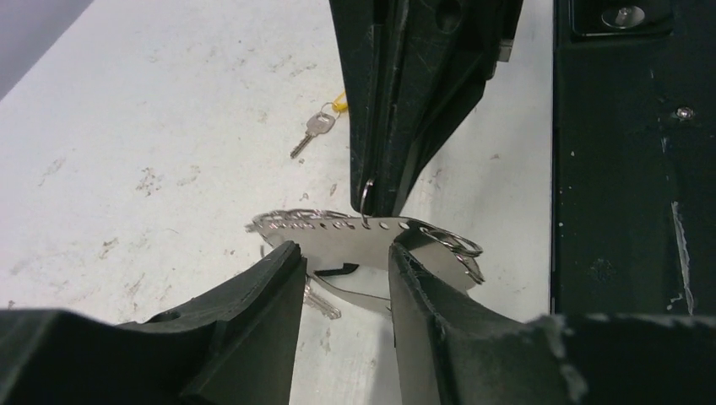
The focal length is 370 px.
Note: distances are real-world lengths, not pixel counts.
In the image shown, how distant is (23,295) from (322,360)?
286mm

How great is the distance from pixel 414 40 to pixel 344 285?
0.558ft

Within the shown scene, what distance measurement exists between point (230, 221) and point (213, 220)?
1.8cm

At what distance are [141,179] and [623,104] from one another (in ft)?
1.372

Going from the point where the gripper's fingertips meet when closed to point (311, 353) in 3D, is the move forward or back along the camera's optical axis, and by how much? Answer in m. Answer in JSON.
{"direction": "forward", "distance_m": 0.081}

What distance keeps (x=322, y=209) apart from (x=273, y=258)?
0.165m

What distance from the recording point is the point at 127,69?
471mm

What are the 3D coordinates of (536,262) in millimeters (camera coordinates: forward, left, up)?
(225, -112, -34)

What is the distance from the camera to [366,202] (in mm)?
148

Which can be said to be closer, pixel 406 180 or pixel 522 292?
pixel 406 180

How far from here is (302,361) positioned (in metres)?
0.229

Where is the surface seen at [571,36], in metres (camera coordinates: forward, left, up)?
(0.308, -0.184, 0.145)

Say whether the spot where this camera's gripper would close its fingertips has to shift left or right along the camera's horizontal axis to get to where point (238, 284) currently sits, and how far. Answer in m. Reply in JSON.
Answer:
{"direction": "left", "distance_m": 0.026}

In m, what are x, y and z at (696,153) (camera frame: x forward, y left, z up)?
(0.233, -0.219, 0.034)

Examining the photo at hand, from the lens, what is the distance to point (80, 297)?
0.299m

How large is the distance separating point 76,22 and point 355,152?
696 mm

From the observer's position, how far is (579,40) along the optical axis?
0.304m

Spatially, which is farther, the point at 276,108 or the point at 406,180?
the point at 276,108

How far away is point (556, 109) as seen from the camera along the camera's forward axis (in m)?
0.277

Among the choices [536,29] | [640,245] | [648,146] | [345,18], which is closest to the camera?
[345,18]

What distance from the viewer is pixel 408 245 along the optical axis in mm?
146

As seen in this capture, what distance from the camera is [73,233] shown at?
1.114 ft

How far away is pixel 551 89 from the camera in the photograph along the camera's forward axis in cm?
28.8

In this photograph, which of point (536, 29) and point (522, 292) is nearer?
point (522, 292)

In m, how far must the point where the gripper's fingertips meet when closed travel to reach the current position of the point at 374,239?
0.015

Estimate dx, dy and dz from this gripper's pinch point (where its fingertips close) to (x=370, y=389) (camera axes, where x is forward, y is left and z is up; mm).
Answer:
(63, -13, -89)

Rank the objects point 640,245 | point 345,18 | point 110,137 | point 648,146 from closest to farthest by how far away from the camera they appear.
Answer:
point 345,18 → point 640,245 → point 648,146 → point 110,137
